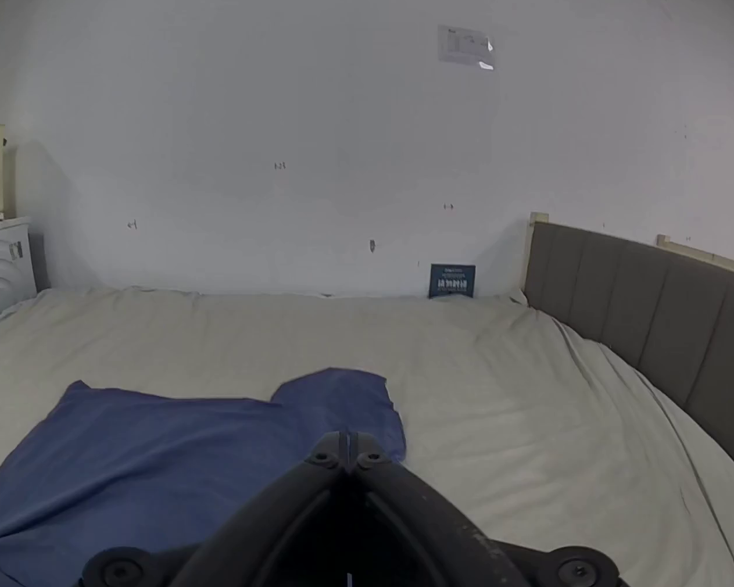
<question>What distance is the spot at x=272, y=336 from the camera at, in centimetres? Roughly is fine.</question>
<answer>78cm</answer>
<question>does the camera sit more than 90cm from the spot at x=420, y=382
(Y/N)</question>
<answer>N</answer>
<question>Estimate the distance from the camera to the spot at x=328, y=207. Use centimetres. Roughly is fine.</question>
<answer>112cm</answer>
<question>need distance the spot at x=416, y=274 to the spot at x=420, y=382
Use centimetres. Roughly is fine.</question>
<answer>65cm</answer>
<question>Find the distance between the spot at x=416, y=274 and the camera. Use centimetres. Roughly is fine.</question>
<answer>121cm</answer>
